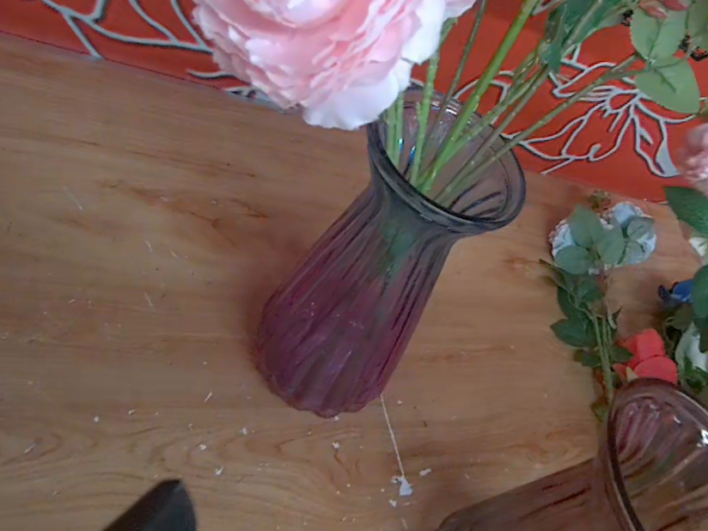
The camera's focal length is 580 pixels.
Tell me the distance from the viewpoint to the spot at (39, 516).
Options: 96 mm | 372 mm | 733 mm | 189 mm
Answer: 372 mm
Along the viewing direction, how far away is the spot at (350, 25)?
Options: 33 mm | 142 mm | 68 mm | 16 mm
Answer: 142 mm
Measure the spot at (350, 25) to the spot at (39, 516), straight line.
Options: 332 mm | 534 mm
Answer: 332 mm
camera to the spot at (319, 113) distance pls
Options: 37 mm | 102 mm | 62 mm | 170 mm
Answer: 170 mm
distance from camera to the spot at (224, 326)?
Options: 469 mm | 830 mm
Answer: 469 mm
What is the Euclidean distance between the spot at (685, 83) and the spot at (224, 326)?
Options: 808 mm | 360 mm | 539 mm | 1211 mm
Answer: 360 mm
